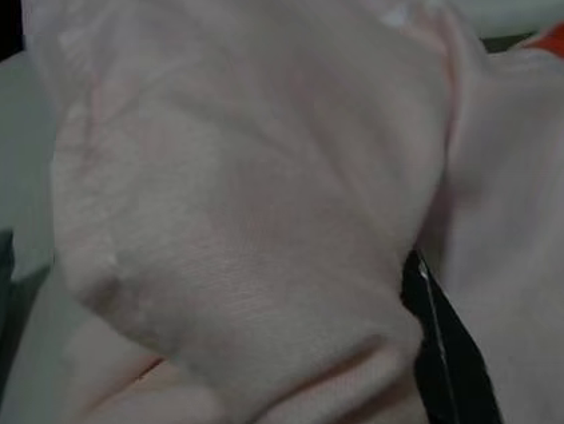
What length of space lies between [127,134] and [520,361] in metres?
0.078

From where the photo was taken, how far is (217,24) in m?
0.098

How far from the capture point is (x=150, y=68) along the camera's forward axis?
0.088m

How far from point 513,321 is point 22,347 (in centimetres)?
55.4

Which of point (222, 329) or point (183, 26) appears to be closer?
point (222, 329)

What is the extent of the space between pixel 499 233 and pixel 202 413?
6.8cm

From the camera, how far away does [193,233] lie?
67 millimetres

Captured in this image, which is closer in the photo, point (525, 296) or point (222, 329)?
point (222, 329)

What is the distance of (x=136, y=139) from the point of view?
3.06 inches

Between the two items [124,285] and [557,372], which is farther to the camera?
[557,372]

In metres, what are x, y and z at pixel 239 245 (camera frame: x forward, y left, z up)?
(0.067, 0.005, -0.004)

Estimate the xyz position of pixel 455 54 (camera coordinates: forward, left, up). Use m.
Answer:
(0.125, -0.041, 0.037)

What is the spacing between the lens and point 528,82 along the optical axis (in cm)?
12.7

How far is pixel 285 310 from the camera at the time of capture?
6.3 cm

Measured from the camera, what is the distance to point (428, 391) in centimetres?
6.8

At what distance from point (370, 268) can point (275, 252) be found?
14 mm

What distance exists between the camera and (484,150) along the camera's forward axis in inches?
4.53

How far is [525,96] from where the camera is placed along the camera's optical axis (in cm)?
12.4

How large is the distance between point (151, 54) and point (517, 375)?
0.085 meters

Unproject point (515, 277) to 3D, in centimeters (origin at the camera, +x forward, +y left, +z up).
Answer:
(10.8, -4.7, -1.3)
